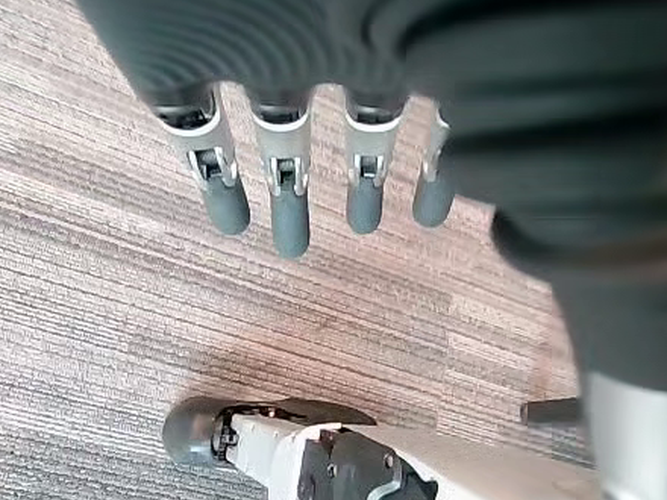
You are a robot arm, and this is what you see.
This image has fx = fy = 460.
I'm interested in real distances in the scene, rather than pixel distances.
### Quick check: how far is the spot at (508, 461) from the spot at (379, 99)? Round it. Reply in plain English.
Straight-line distance, the spot at (508, 461) to the spot at (379, 99): 10 centimetres.

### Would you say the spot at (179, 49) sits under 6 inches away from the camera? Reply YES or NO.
YES

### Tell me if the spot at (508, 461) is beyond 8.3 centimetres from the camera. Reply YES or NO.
YES

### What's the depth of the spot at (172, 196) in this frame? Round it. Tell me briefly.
The spot at (172, 196) is at a depth of 44 centimetres.

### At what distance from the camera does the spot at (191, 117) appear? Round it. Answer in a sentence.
The spot at (191, 117) appears at a camera distance of 11 centimetres.

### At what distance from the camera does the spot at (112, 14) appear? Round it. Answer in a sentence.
The z-distance from the camera to the spot at (112, 14) is 7 centimetres.

